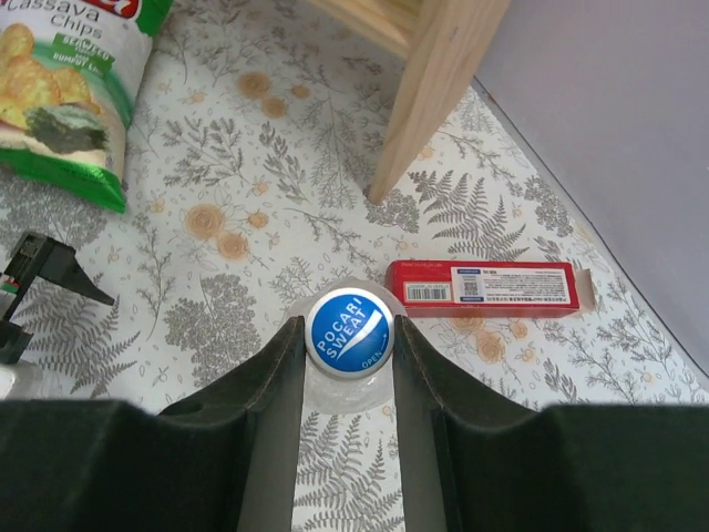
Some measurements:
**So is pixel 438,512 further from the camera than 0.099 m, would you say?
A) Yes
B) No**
B)

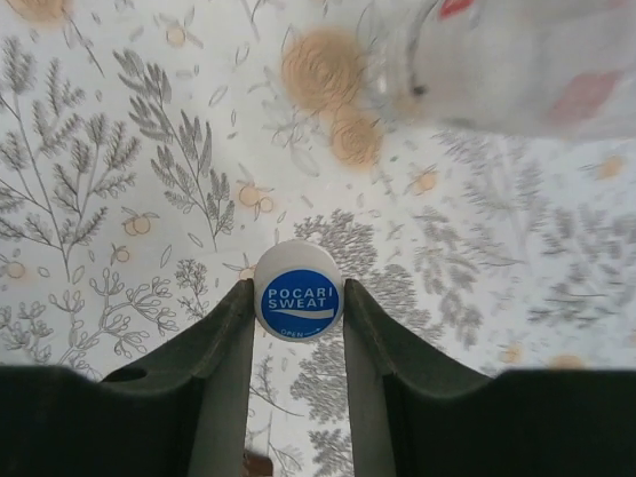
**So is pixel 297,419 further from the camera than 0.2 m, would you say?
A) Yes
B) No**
A)

